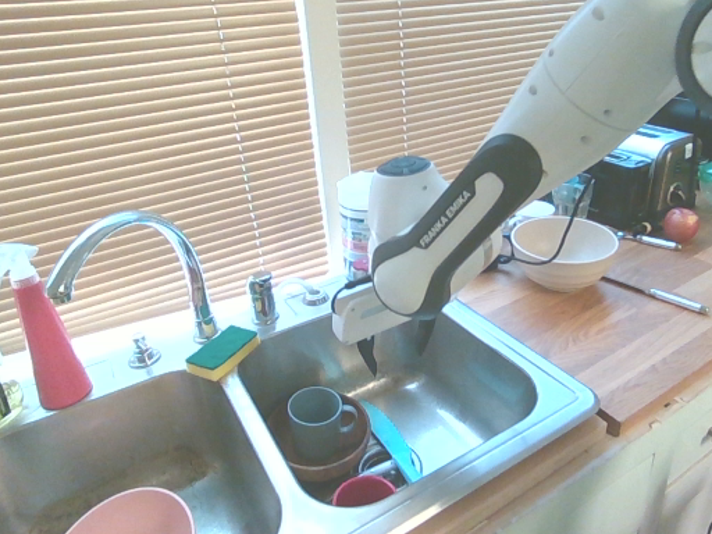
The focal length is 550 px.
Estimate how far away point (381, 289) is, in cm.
60.6
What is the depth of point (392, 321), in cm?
79.0
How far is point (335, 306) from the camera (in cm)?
73.8
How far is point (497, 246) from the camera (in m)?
0.663
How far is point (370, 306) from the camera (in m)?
0.755
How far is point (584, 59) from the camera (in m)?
0.445
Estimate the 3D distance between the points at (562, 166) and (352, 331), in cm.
39.4
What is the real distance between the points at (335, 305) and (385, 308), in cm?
7.6
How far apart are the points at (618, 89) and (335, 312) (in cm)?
46.8
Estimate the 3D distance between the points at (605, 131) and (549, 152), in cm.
4.8
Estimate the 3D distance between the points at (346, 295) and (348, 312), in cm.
2.2
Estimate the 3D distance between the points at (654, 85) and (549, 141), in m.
0.091
